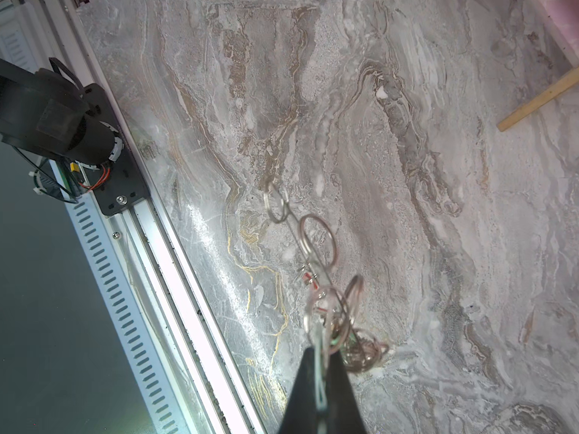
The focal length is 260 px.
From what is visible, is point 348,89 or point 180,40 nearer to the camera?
point 348,89

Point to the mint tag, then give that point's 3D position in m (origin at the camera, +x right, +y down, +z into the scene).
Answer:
(321, 383), at (0.010, 0.045, 0.074)

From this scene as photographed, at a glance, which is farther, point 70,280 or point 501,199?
point 70,280

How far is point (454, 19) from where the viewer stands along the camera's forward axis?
1.344 ft

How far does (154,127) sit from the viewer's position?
0.442m

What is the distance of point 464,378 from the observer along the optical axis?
13.49 inches

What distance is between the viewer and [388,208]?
384 mm

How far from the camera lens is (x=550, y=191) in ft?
1.173

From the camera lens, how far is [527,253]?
35.1cm

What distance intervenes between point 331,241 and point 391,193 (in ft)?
0.387

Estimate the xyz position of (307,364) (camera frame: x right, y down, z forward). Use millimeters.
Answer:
(6, 45, 83)

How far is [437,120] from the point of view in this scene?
39.2 cm

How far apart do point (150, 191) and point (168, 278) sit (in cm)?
13.0

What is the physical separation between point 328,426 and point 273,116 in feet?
1.363

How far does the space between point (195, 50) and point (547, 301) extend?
67.4cm

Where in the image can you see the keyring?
(309, 246)

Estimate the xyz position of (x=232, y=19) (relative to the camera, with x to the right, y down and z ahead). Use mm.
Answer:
(-94, -319, 453)

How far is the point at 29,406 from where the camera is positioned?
0.407 metres

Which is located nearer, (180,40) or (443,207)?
(443,207)
